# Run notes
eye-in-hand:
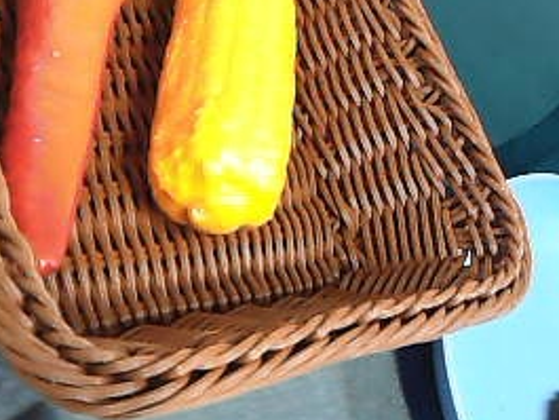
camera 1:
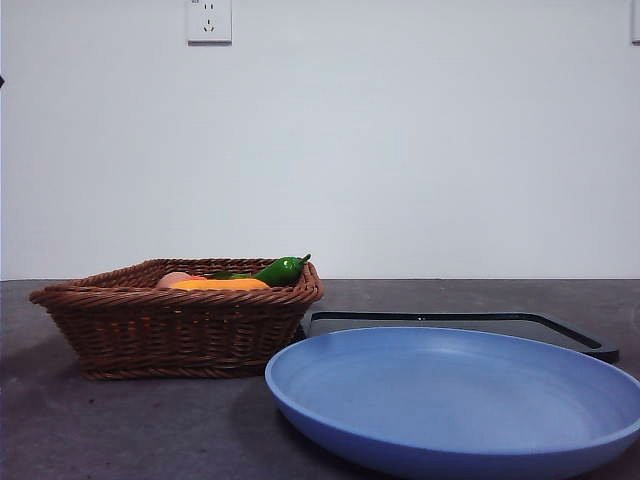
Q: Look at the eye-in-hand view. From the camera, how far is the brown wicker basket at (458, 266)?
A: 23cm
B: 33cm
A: B
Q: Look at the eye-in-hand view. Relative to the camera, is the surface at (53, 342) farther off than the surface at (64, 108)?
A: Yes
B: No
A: B
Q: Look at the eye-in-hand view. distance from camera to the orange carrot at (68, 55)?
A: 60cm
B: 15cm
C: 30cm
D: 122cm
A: C
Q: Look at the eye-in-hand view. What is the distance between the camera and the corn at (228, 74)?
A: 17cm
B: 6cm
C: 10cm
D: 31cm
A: D
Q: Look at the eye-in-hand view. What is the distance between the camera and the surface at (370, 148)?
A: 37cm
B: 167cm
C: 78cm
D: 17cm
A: A
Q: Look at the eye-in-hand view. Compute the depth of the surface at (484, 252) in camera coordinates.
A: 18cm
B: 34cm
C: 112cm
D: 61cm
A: B
